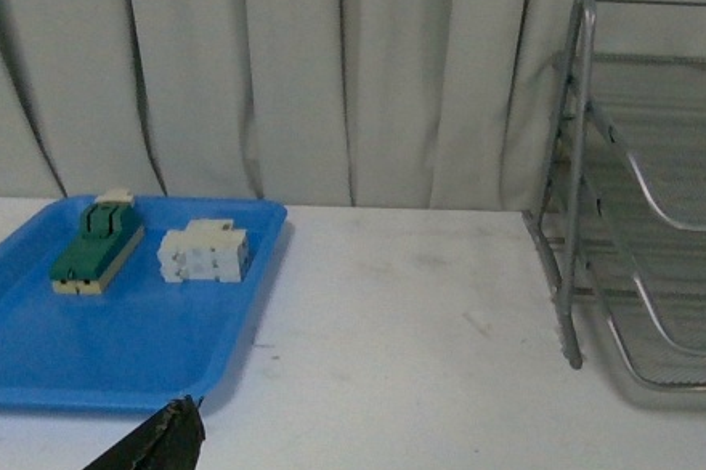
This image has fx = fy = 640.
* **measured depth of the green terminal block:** 599 mm.
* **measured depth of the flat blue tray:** 531 mm.
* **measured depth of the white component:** 589 mm.
